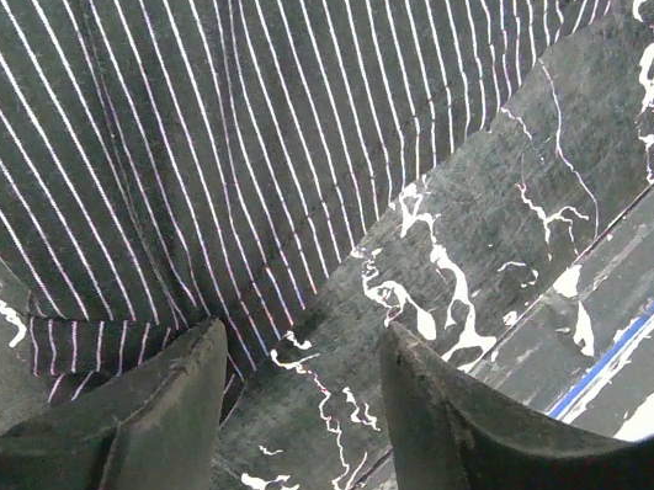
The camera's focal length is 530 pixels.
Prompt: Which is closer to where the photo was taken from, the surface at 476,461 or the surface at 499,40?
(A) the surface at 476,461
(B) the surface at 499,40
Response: (A)

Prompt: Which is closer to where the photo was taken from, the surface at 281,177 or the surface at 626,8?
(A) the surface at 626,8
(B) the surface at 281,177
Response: (B)

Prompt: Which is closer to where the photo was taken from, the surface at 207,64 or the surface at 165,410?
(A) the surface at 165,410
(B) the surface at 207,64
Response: (A)

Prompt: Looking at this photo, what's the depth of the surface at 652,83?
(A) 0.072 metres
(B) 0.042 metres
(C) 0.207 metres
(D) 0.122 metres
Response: (C)

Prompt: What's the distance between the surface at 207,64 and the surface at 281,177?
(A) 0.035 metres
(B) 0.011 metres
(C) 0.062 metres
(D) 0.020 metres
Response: (A)

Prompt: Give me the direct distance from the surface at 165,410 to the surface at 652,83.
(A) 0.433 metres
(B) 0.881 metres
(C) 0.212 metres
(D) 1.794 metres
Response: (C)

